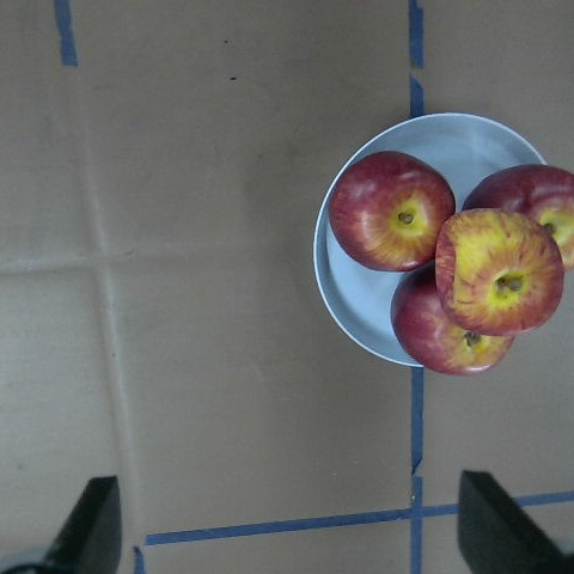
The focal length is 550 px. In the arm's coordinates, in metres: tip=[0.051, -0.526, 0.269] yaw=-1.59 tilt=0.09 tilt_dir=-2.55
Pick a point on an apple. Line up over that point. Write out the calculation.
Apple: pixel (390, 206)
Spot straight below the gripper: (244, 307)
Error right in the image ≈ 0.087 m
Error up in the image ≈ 0.076 m
Image right, in the arm's axes = (cos(yaw), sin(yaw)) = (cos(-1.59), sin(-1.59)) = (-0.019, -1.000)
Image up, in the arm's axes = (-sin(yaw), cos(yaw)) = (1.000, -0.019)
Move = error right × image right + error up × image up = 0.087 × (-0.019, -1.000) + 0.076 × (1.000, -0.019) = (0.074, -0.088) m
New position = tip + move = (0.051, -0.526) + (0.074, -0.088) = (0.125, -0.614) m
Distance to move = √(0.074² + (-0.088)²) = 0.115 m
Already lined up (within 0.02 m)? 0.115 ≥ 0.02, so no
